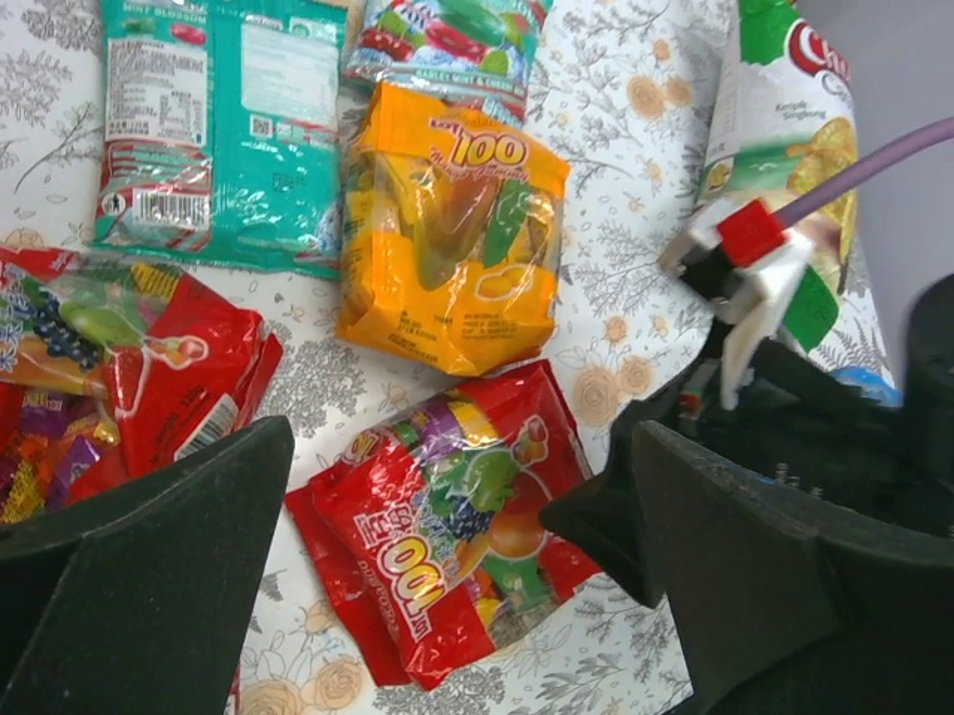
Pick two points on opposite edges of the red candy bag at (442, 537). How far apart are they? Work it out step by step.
True size ~ 16.3 cm
Edge pixels: (330, 593), (586, 467)
Size in pixels = sqrt((586 - 330)**2 + (593 - 467)**2) = 285 px
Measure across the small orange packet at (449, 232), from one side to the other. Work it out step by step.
True size ~ 12.7 cm
Edge pixels: (346, 222), (560, 243)
Size in pixels = sqrt((560 - 346)**2 + (243 - 222)**2) = 215 px
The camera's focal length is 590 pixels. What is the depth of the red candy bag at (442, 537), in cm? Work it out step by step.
Distance from the camera = focal length * true size / size in pixels = 590 * 16.3 / 285 = 33.7 cm
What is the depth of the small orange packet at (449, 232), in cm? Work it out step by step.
Distance from the camera = focal length * true size / size in pixels = 590 * 12.7 / 215 = 34.9 cm
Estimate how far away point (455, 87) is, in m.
0.38
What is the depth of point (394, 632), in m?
0.31
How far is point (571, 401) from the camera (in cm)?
42.4
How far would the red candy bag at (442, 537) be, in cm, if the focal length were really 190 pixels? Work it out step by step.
Distance from the camera = focal length * true size / size in pixels = 190 * 16.3 / 285 = 10.9 cm
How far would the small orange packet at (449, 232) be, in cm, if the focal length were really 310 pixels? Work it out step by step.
Distance from the camera = focal length * true size / size in pixels = 310 * 12.7 / 215 = 18.3 cm
